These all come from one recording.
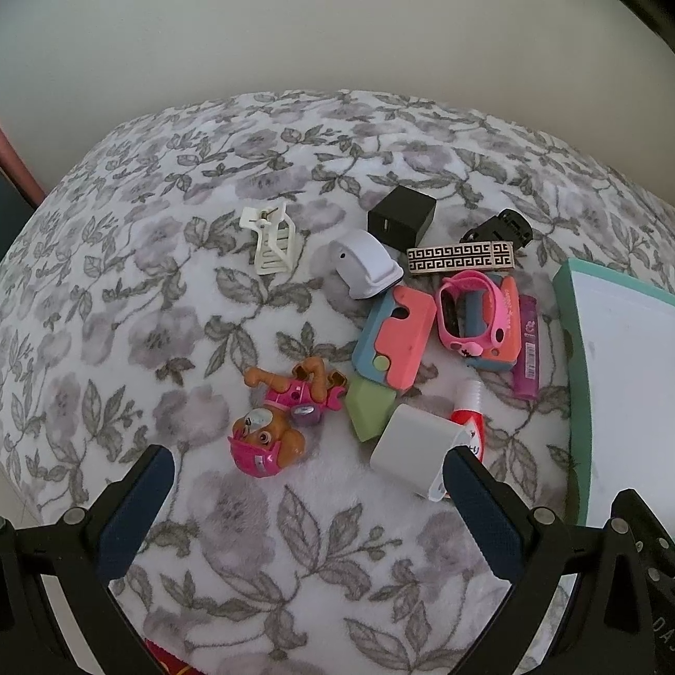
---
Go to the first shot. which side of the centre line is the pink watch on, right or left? right
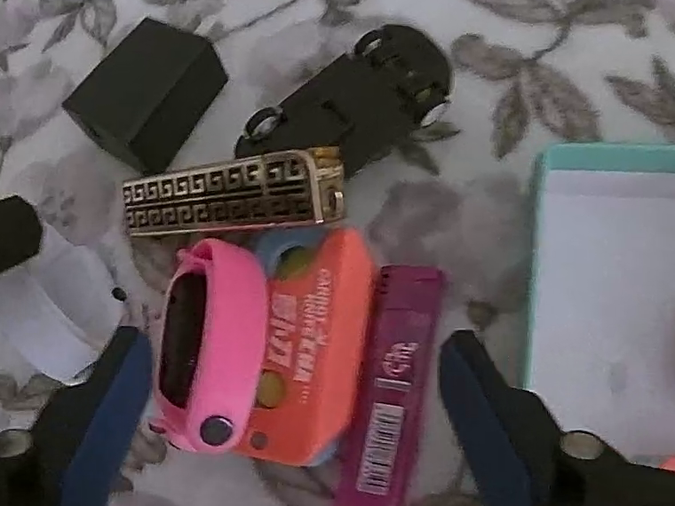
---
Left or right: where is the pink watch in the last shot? left
